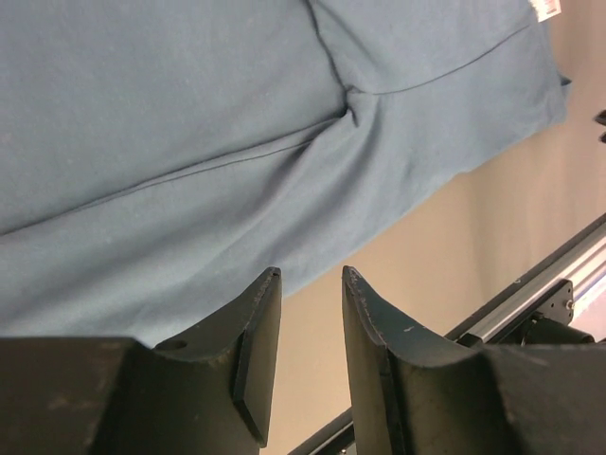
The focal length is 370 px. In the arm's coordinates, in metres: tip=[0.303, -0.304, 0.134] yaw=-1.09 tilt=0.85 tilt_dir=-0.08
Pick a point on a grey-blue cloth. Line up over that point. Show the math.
Grey-blue cloth: pixel (194, 144)
Spot straight below the gripper: (223, 231)
Error right in the image ≈ -0.016 m
Error up in the image ≈ 0.056 m
Image right, in the arm's axes = (cos(yaw), sin(yaw)) = (cos(-1.09), sin(-1.09)) = (0.462, -0.887)
Image up, in the arm's axes = (-sin(yaw), cos(yaw)) = (0.887, 0.462)
Move = error right × image right + error up × image up = -0.016 × (0.462, -0.887) + 0.056 × (0.887, 0.462) = (0.042, 0.040) m
Target = tip + move = (0.303, -0.304) + (0.042, 0.040) = (0.345, -0.264) m
Distance to move = √(0.042² + 0.040²) = 0.058 m
Lined up before moving (within 0.02 m)? 0.058 ≥ 0.02, so no
